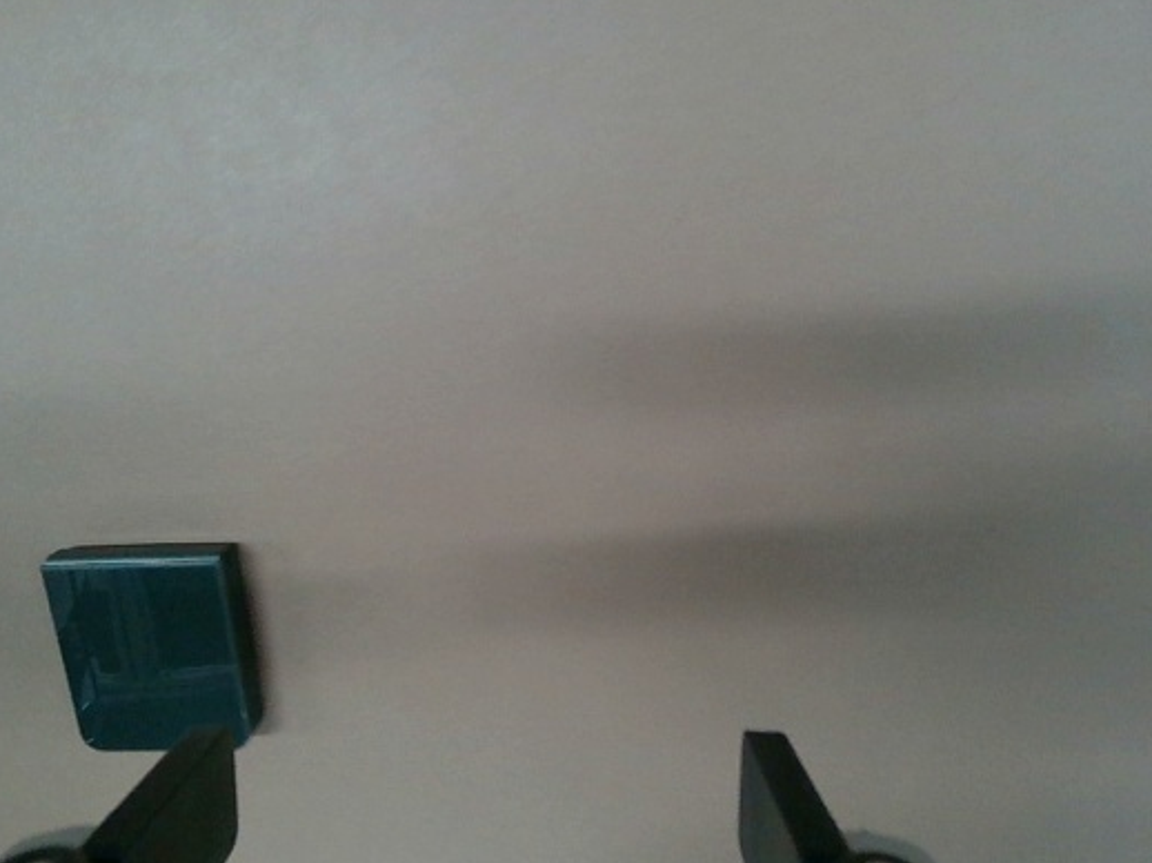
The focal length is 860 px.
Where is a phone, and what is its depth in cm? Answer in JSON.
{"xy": [145, 650], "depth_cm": 32.9}
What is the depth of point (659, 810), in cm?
35.1
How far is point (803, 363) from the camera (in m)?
0.300
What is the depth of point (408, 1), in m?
0.279
